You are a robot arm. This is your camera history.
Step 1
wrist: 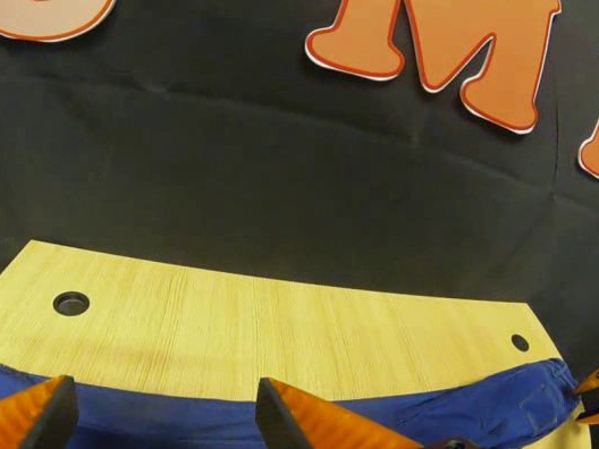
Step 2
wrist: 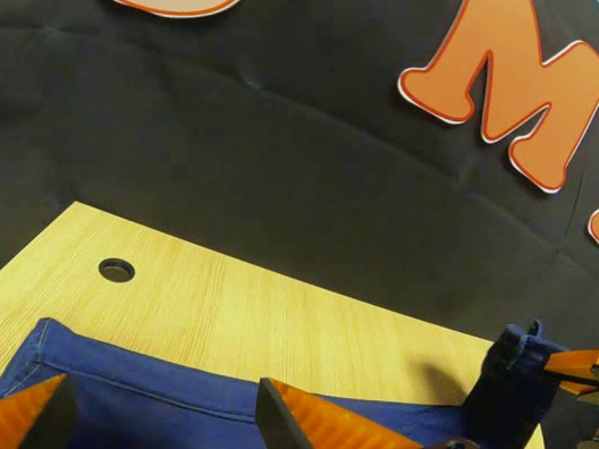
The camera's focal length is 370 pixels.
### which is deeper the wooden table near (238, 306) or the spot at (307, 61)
wooden table near (238, 306)

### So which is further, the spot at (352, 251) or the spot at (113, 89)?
spot at (352, 251)

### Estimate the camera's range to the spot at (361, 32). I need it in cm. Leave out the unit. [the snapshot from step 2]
40.7

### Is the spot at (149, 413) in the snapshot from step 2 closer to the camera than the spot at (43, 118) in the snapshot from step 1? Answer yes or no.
yes

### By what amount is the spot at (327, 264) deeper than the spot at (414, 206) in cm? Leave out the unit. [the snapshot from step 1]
8.5

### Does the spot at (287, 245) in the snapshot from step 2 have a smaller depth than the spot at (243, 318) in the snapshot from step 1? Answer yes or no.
no

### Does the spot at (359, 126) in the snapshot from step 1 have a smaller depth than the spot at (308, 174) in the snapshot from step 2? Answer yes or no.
yes

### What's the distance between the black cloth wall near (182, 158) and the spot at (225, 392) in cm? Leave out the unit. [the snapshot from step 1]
34.9

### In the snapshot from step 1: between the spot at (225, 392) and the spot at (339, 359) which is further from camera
spot at (339, 359)

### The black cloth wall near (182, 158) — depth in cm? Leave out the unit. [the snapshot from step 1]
45.7

